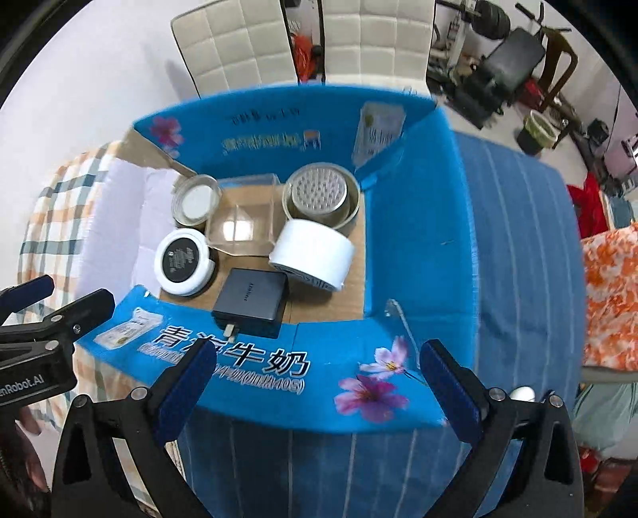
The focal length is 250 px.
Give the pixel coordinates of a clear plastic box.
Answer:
[245, 219]

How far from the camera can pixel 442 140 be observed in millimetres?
149

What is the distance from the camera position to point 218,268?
0.236 m

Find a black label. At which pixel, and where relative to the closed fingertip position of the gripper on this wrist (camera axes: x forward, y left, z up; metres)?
(182,262), offset (0.083, 0.127, 0.045)

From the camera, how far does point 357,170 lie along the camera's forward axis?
0.226m

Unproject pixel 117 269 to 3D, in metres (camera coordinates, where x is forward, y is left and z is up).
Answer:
(0.200, 0.209, 0.002)

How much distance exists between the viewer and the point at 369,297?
225 mm

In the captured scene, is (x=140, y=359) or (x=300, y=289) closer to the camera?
(x=140, y=359)

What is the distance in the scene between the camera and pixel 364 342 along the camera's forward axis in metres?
0.184

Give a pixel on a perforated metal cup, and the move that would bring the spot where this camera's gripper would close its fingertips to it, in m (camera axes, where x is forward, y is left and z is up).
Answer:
(321, 197), offset (0.047, -0.005, 0.091)

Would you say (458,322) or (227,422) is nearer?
(458,322)

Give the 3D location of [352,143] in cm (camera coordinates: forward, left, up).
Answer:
(20.0, -3.5, 11.7)

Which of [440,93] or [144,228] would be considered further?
[440,93]

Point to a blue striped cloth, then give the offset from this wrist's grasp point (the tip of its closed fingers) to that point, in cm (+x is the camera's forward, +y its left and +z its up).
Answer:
[518,259], offset (8.8, -24.5, 5.1)

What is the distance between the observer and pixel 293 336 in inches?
7.71

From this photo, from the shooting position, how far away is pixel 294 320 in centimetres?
21.8

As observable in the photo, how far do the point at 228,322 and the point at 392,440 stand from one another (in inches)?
7.63

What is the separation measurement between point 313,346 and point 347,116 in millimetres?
192

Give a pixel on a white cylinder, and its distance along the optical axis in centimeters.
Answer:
[313,255], 16.2 centimeters

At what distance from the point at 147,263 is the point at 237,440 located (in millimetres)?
215

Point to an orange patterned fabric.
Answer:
(610, 299)

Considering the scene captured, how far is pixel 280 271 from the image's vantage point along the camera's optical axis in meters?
0.198
